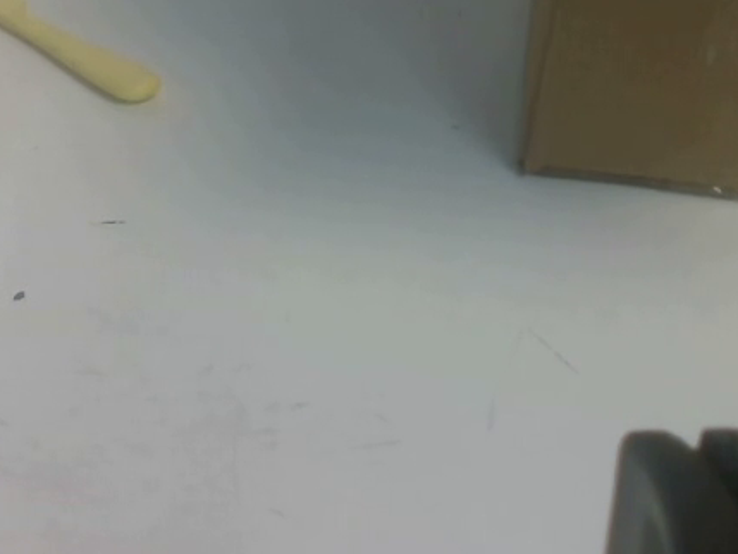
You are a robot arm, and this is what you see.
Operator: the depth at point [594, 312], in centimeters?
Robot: Estimated at 32.8 centimeters.
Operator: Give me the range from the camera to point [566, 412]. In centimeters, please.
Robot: It's 29.3 centimeters away.
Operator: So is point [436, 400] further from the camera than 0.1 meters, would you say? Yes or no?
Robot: Yes
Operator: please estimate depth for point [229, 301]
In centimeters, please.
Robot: The camera is 32.7 centimeters from point [229, 301].
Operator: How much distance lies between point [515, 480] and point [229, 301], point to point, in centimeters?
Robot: They're about 10.8 centimeters apart.
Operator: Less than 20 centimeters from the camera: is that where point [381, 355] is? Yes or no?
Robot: No
